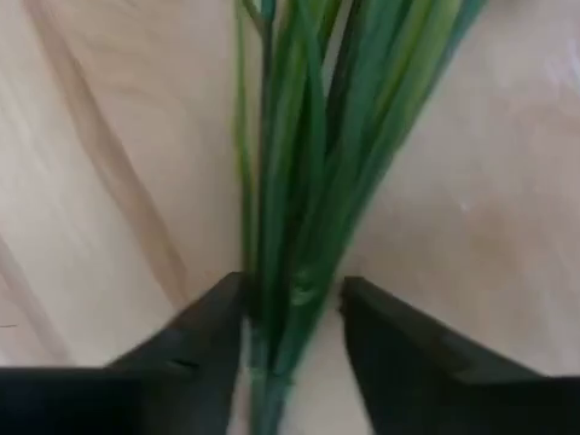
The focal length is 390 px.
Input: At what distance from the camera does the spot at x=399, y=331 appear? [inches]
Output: 2.9 in from the camera.
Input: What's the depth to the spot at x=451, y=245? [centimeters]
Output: Around 9.6 cm.
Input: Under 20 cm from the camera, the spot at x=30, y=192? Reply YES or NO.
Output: YES
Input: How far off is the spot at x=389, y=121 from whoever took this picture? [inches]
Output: 3.5 in, roughly.
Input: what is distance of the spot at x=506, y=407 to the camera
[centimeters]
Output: Depth: 4.8 cm.
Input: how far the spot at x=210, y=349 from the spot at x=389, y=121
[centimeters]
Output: Roughly 6.1 cm.
